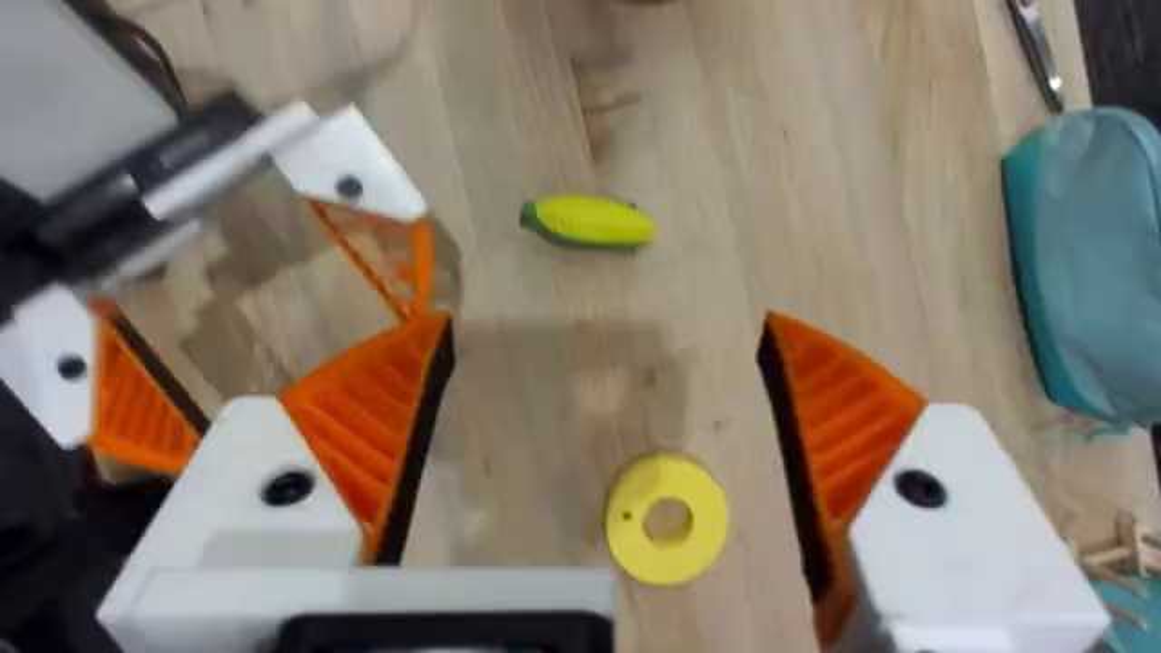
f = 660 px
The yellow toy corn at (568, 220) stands 3.2 centimetres high.
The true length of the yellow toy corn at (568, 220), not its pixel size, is 8.9 centimetres.
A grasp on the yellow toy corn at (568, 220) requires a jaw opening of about 3.3 centimetres.
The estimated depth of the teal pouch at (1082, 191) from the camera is 47.6 centimetres.
